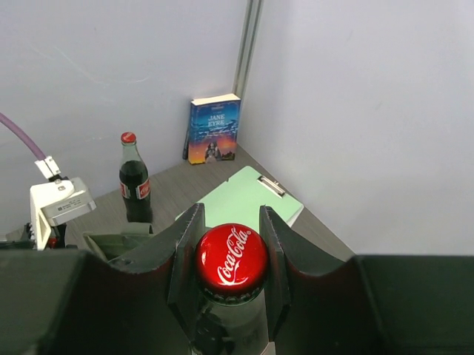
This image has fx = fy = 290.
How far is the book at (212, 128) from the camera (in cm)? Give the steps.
Physical size ~ 15.5 cm
Opposite edges: (188, 126), (237, 131)
Apparent size = sqrt((237 - 188)**2 + (131 - 126)**2) = 49 px
Distance = focal length * physical size / apparent size = 290 * 15.5 / 49 = 91.7 cm
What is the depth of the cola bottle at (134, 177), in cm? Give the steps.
Physical size ~ 5.7 cm
Opposite edges: (120, 179), (148, 176)
Apparent size = sqrt((148 - 120)**2 + (179 - 176)**2) = 28 px
Distance = focal length * physical size / apparent size = 290 * 5.7 / 28 = 59.0 cm
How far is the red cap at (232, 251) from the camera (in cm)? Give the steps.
Physical size ~ 2.6 cm
Opposite edges: (232, 223), (232, 299)
Apparent size = 299 - 223 = 76 px
Distance = focal length * physical size / apparent size = 290 * 2.6 / 76 = 9.9 cm
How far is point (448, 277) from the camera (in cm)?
3.2
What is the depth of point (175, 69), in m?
0.710
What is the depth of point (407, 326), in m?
0.030
